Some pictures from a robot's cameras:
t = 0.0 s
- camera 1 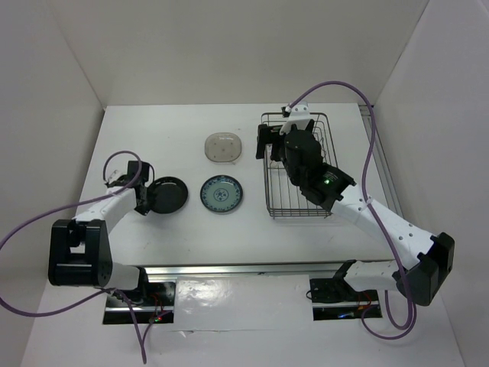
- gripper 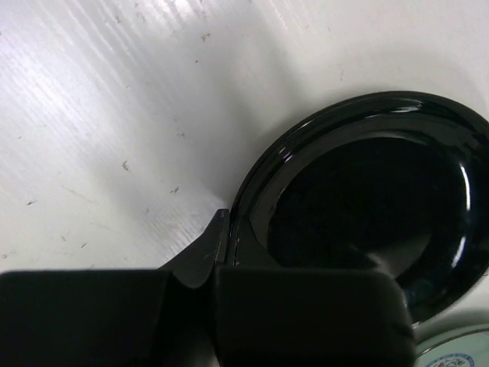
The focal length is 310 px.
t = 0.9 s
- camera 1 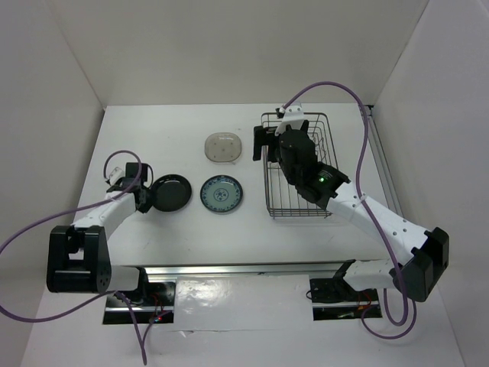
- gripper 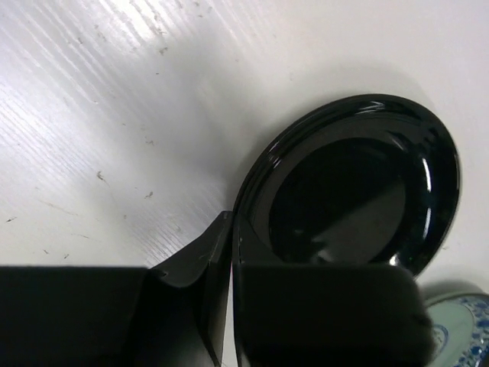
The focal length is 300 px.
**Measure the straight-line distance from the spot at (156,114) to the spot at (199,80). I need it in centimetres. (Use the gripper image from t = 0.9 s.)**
Roughly 2.6 centimeters in a straight line.

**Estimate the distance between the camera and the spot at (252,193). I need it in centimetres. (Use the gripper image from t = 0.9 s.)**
Approximately 15.9 centimeters.

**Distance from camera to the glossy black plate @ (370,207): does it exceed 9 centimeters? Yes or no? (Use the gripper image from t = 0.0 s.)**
Yes.

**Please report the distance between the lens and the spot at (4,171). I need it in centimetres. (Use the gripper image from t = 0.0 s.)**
It's 13.7 centimeters away.

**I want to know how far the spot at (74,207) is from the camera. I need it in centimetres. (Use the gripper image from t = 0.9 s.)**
15.2 centimeters, roughly.

